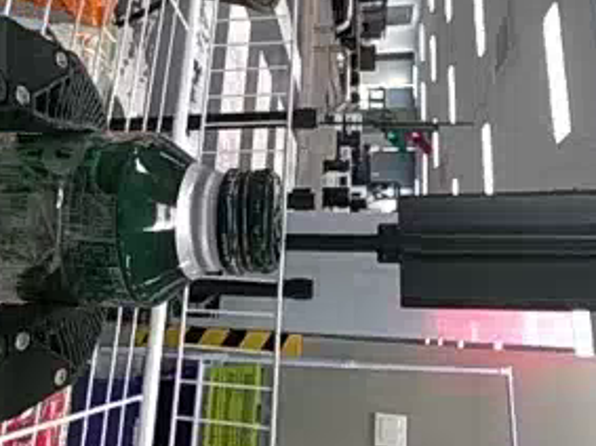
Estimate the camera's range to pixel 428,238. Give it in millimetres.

1253 millimetres from the camera.

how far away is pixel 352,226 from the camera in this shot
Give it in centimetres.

Around 207.8 centimetres.

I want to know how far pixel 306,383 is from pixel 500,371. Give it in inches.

Around 29.9 inches, point to point.

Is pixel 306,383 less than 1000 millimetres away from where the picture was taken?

no

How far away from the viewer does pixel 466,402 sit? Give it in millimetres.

1829 millimetres from the camera.

